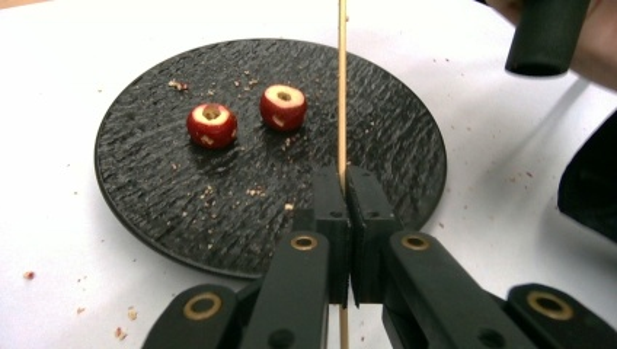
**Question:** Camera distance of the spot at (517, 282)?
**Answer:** 0.169 metres

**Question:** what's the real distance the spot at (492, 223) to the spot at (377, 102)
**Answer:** 0.112 metres

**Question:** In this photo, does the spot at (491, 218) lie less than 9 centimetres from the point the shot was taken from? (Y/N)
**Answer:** N

